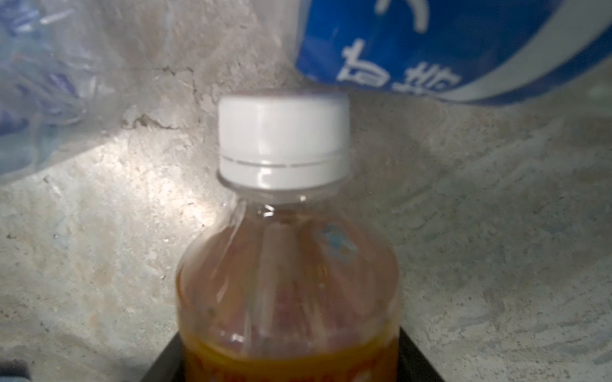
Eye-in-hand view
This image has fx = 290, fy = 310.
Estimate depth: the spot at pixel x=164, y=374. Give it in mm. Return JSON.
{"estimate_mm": 71}
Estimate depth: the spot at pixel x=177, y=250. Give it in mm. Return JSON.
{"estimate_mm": 110}
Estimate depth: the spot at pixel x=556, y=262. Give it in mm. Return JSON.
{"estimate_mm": 123}
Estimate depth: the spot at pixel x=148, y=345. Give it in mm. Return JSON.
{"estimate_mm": 126}
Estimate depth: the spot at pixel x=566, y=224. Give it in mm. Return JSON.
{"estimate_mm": 117}
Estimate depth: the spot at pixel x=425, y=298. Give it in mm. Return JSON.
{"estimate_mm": 125}
